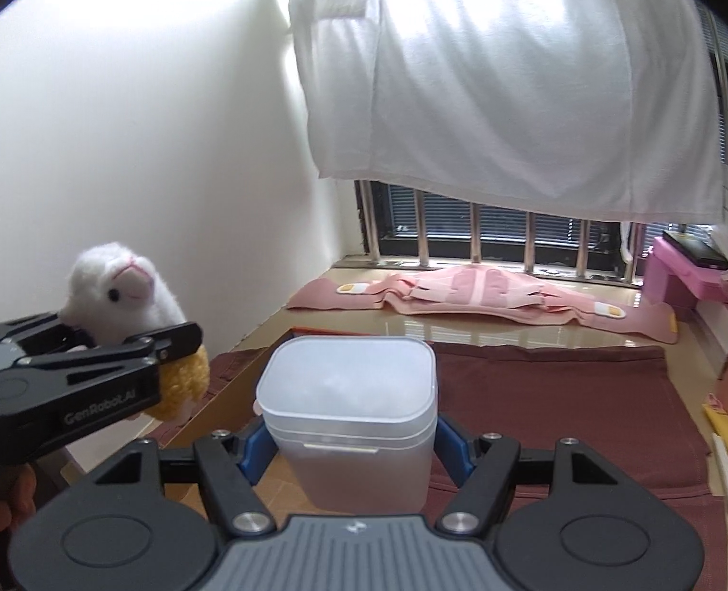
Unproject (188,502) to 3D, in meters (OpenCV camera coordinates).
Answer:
(-0.193, 0.221, 0.306)

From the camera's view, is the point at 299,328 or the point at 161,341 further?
the point at 299,328

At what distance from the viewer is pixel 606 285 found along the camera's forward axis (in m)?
0.698

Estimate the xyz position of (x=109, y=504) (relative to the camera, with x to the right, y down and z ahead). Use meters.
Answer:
(-0.050, 0.039, 0.047)

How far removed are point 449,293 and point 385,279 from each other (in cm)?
15.6

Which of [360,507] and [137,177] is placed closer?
[360,507]

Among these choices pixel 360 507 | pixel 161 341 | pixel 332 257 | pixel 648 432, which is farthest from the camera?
pixel 332 257

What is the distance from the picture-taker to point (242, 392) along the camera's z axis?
0.439m

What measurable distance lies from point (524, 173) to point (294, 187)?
0.519 m

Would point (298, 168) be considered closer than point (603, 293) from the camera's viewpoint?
No

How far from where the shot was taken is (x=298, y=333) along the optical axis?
539 mm

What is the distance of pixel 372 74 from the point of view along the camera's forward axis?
2.170ft

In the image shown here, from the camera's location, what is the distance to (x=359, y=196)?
98.7 cm

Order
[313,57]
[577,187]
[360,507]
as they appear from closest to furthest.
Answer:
[360,507] < [577,187] < [313,57]

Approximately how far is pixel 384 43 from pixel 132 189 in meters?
0.576

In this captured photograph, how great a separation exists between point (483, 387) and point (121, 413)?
1.451 feet

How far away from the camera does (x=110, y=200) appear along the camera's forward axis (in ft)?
1.311

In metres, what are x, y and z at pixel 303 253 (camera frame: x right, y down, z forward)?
(-0.149, -0.106, 0.875)

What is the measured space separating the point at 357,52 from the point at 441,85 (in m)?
0.198

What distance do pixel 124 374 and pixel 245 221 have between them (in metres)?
0.615

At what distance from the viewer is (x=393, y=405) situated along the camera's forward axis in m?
0.100

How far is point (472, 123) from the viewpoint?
0.642 meters

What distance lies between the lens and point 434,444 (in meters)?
0.113
